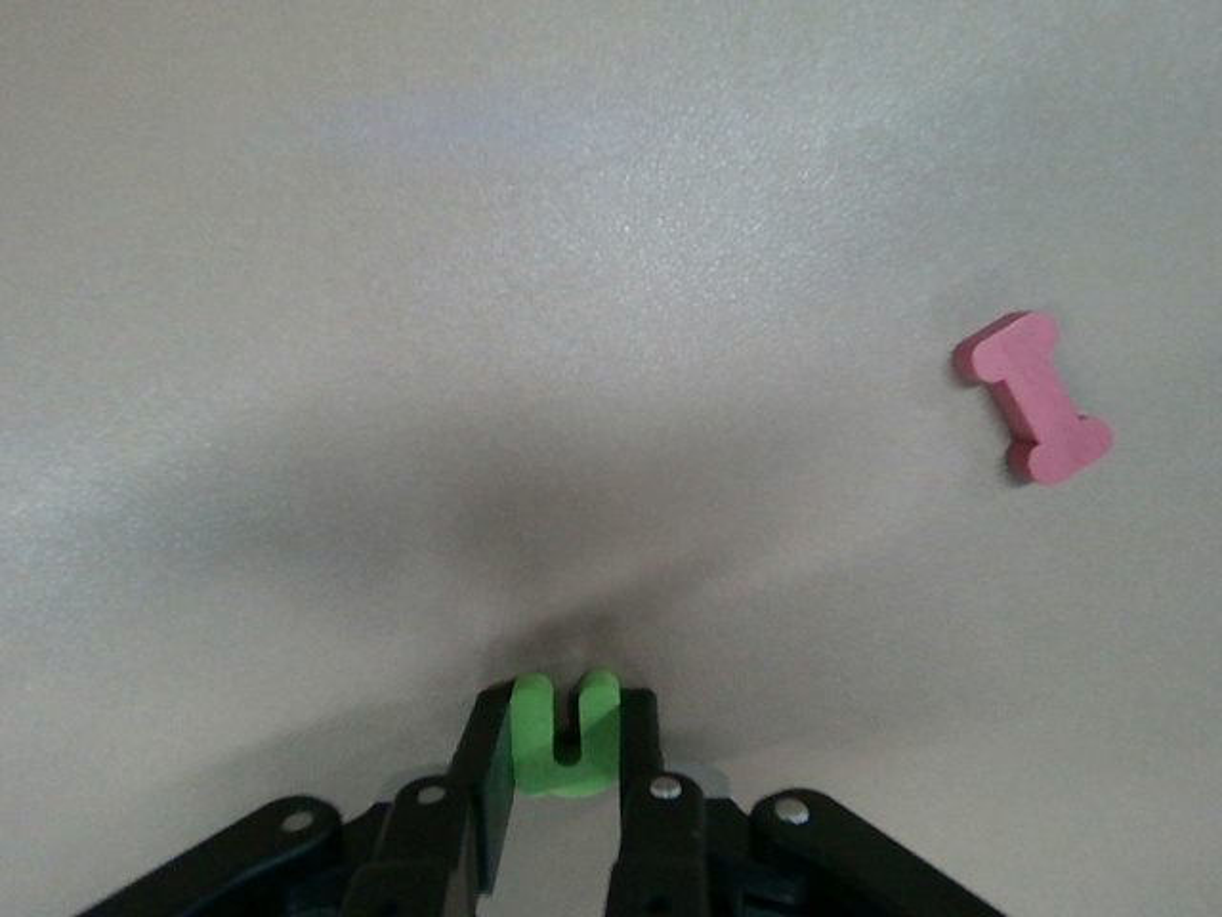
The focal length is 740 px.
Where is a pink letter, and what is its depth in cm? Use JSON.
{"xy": [1030, 396], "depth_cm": 13.9}
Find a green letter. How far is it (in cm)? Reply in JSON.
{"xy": [566, 780], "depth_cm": 14.7}
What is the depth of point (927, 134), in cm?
14.0
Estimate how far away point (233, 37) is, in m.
0.136
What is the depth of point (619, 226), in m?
0.141
